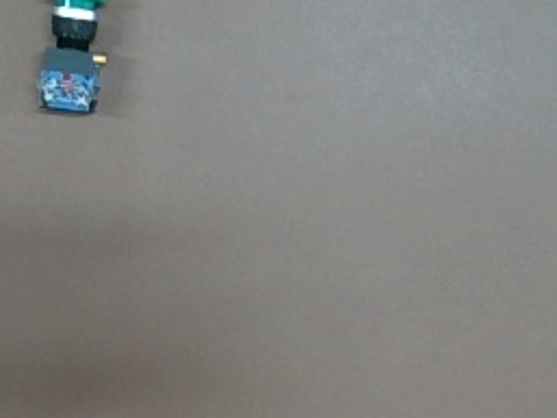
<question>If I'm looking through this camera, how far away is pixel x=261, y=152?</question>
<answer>59.9cm</answer>
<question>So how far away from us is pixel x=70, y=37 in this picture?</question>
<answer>56.4cm</answer>
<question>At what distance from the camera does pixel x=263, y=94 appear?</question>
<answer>59.5cm</answer>
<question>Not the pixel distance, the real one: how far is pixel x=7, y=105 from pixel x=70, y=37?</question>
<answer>6.9cm</answer>
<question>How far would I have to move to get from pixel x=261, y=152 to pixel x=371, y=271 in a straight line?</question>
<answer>11.7cm</answer>
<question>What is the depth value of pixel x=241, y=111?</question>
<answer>59.6cm</answer>
